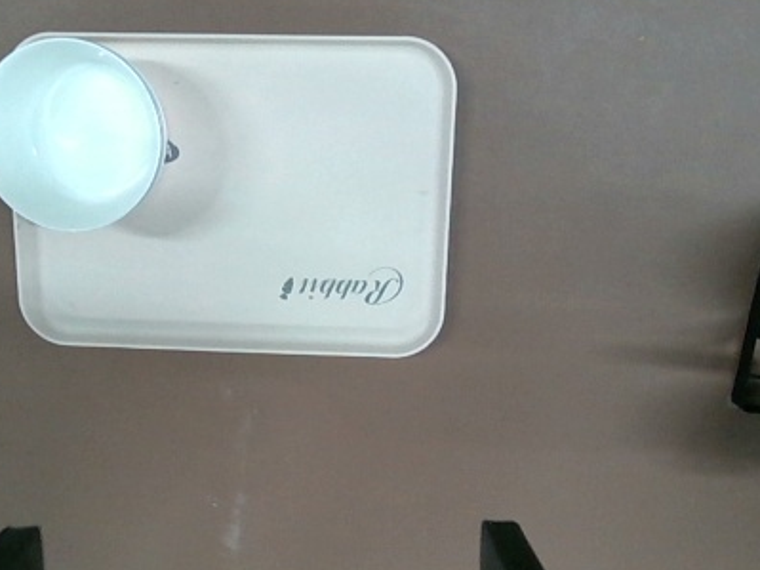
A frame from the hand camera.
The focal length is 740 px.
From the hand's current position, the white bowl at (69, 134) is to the left.
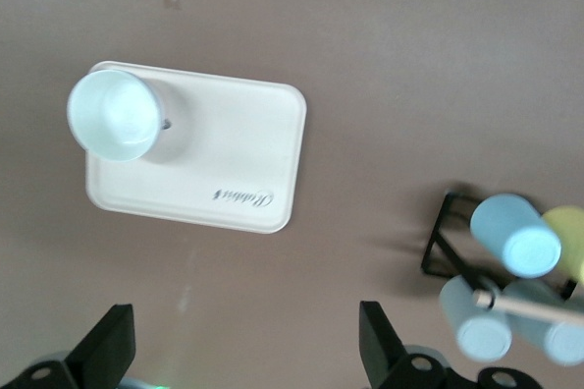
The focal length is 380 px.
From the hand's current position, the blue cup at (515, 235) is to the right.
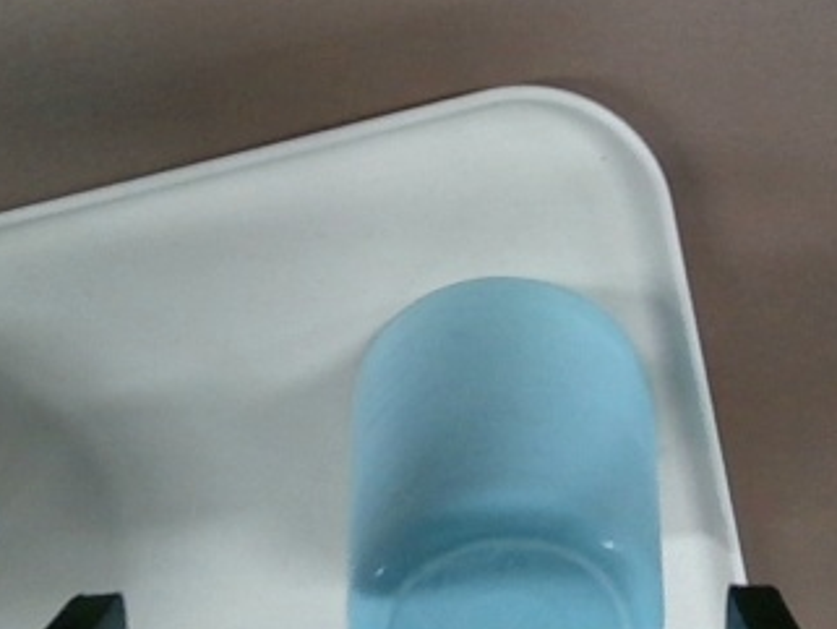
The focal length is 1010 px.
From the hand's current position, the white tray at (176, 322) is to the left.
